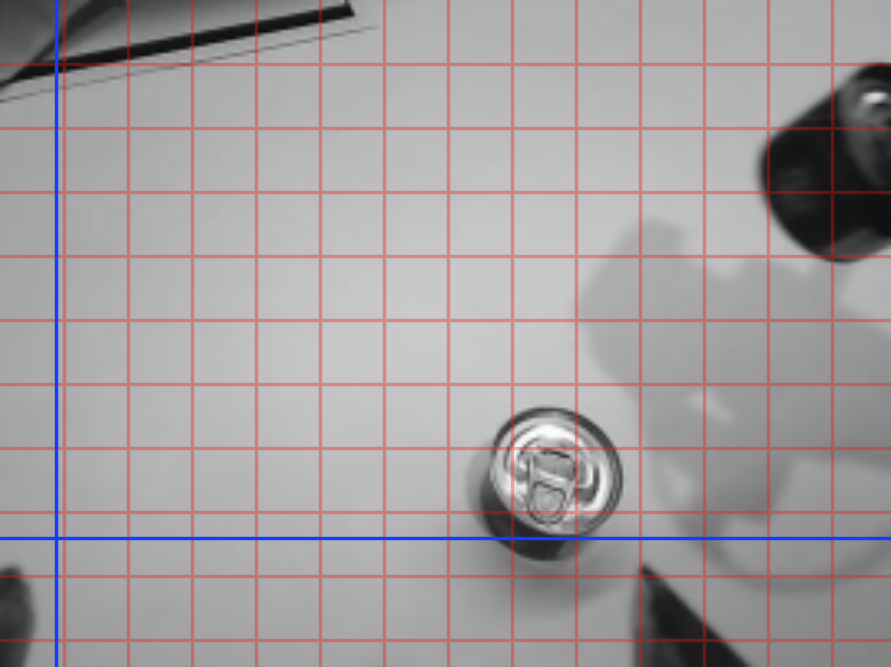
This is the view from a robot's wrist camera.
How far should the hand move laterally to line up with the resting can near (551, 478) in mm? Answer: About 67 mm to the right.
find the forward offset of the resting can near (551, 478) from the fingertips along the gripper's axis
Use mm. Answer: About 179 mm.
